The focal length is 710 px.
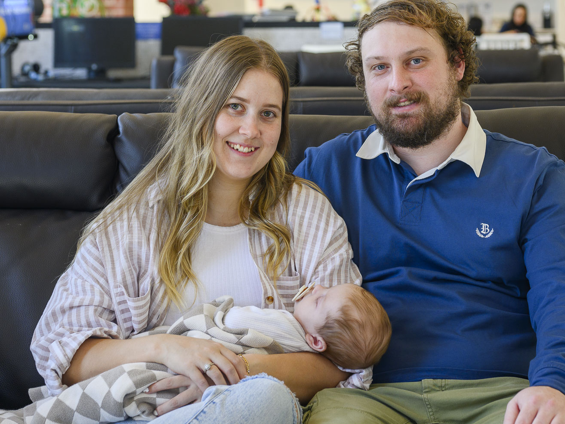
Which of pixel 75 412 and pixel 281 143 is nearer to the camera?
pixel 75 412

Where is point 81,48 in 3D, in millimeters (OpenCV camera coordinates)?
(-1584, -1288, 5693)

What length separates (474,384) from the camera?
1.41 meters

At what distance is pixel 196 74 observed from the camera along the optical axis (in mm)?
1586

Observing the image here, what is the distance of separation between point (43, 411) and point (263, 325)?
1.46 ft

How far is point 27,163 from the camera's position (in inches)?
70.1

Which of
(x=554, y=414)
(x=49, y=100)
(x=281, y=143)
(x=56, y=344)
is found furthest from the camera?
(x=49, y=100)

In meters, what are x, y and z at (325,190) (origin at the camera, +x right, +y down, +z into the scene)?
(0.10, -0.05, 1.69)

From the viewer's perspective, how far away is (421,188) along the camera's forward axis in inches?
62.1

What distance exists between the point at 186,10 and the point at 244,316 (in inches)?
191

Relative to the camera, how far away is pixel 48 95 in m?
2.33

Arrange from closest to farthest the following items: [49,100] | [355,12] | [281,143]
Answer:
[281,143] → [49,100] → [355,12]

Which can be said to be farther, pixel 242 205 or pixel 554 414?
pixel 242 205

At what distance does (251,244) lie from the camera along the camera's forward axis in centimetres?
160

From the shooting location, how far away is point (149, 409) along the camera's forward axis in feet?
4.44

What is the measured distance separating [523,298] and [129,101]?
122 cm

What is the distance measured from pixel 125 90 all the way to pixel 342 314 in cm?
137

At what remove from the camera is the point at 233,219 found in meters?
1.63

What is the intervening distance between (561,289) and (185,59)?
2685mm

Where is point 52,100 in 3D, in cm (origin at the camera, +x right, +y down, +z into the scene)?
(-69, -33, 218)

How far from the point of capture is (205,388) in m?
1.34

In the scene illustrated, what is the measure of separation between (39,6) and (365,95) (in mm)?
3978

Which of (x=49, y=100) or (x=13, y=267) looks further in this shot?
(x=49, y=100)
